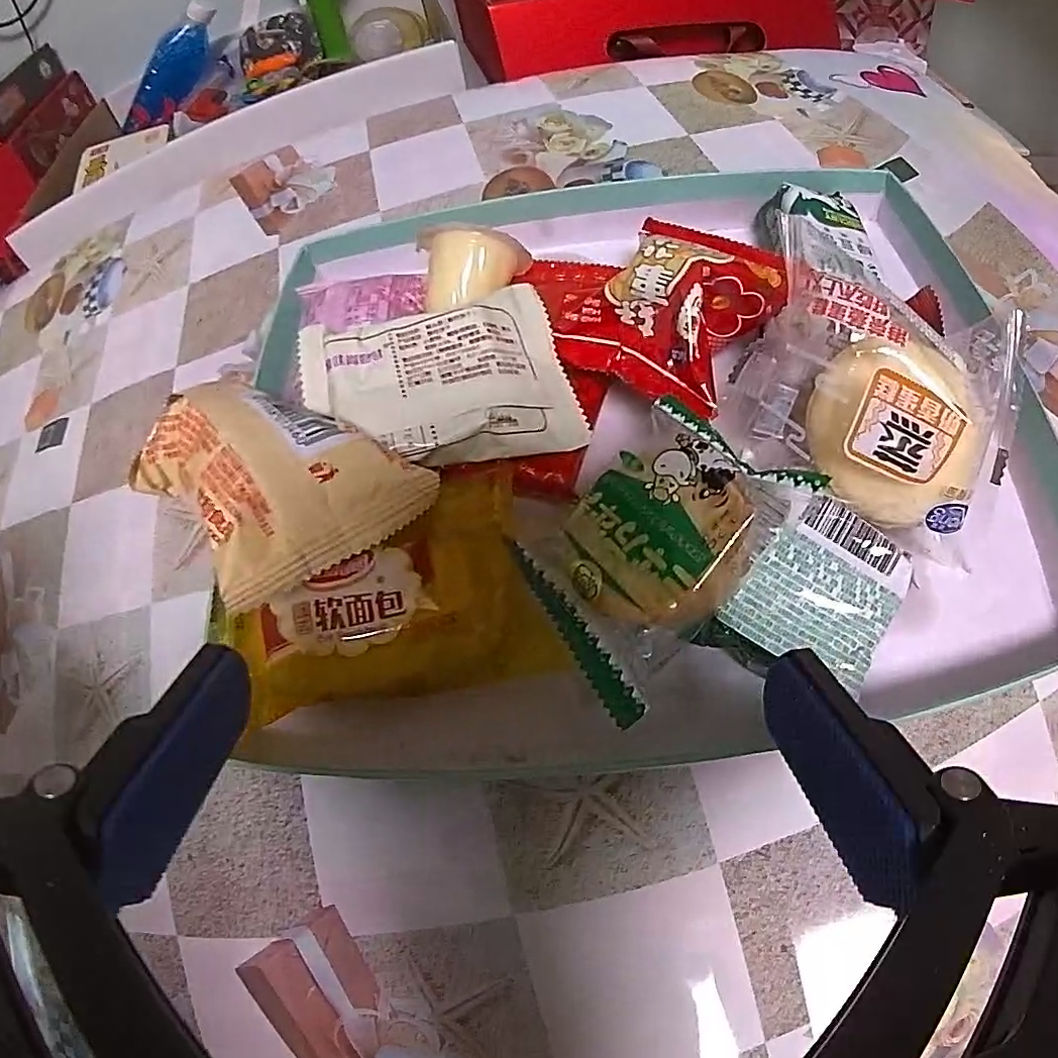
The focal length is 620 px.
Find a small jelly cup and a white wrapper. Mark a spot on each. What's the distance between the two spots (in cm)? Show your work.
Small jelly cup: pixel (466, 268), depth ≈ 23.9 cm
White wrapper: pixel (451, 384), depth ≈ 19.1 cm
Offset in the image plane ≈ 5.4 cm
Depth offset = 23.9 − 19.1 = 4.8 cm
Distance = √(offset in the image plane² + depth offset²) = √(5.4² + 4.8²) = 7.2 cm
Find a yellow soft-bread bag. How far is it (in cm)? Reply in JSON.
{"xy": [381, 626], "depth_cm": 15.9}
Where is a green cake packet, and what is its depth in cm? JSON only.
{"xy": [653, 545], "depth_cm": 15.2}
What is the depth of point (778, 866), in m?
0.142
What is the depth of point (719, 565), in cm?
14.0
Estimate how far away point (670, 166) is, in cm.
30.5
